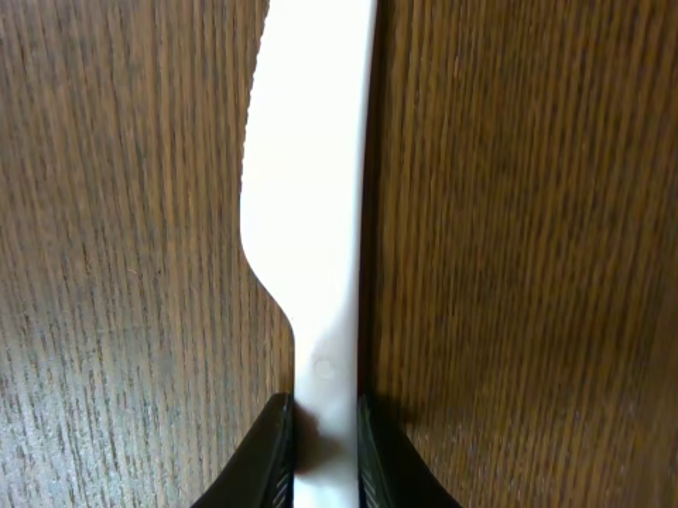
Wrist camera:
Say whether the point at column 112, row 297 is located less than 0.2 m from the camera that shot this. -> yes
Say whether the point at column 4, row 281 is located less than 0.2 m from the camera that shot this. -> yes
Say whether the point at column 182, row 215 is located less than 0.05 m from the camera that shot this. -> no
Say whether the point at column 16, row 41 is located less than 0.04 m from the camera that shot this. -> no
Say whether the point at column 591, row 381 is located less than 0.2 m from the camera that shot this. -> yes
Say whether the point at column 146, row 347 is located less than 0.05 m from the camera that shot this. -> no
